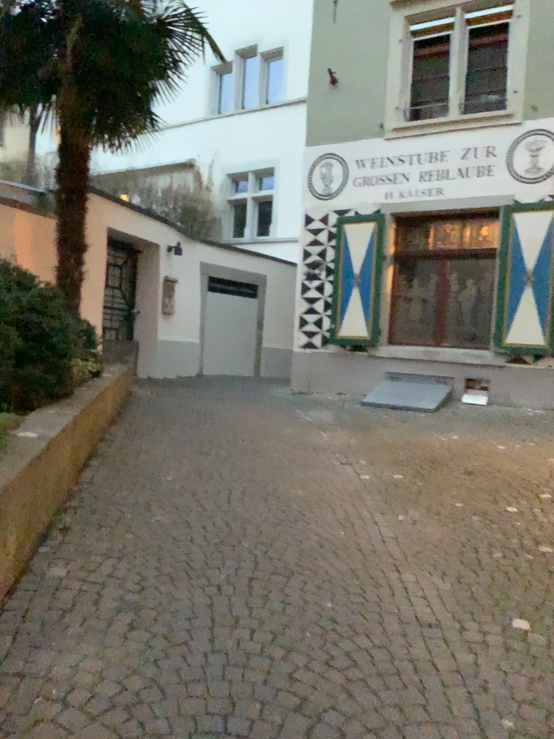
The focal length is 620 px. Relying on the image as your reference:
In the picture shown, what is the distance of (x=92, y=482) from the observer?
152 inches

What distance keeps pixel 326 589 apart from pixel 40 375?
2.29 metres

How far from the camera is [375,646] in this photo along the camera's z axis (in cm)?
234

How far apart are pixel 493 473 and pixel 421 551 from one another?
1.76 m

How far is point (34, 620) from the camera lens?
2250mm

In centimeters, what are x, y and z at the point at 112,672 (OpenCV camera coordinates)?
(-53, 101, 200)

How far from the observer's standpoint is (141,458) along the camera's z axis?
4.57 m

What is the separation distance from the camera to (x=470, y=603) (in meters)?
2.76

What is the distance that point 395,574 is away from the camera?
3029mm

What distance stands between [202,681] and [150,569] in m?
0.82

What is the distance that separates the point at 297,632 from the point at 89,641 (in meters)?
0.77

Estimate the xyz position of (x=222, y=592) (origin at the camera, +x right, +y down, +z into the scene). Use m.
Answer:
(-0.23, 0.98, 2.63)

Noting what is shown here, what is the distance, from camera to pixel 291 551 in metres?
3.17

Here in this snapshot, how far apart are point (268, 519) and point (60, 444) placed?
1251 millimetres

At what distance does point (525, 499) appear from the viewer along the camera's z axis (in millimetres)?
4227

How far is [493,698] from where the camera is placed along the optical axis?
2092 millimetres

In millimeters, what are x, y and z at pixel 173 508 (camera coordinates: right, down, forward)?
(-601, 857, 3604)
